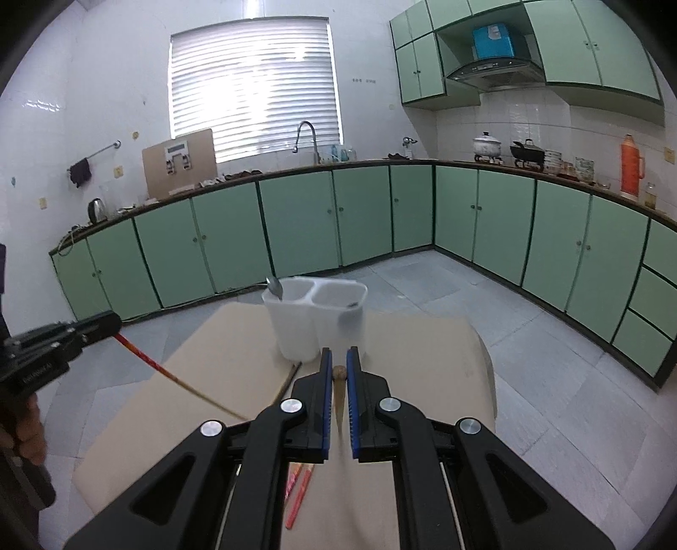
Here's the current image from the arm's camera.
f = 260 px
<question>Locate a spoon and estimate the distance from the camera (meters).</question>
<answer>(275,288), 0.40m</answer>
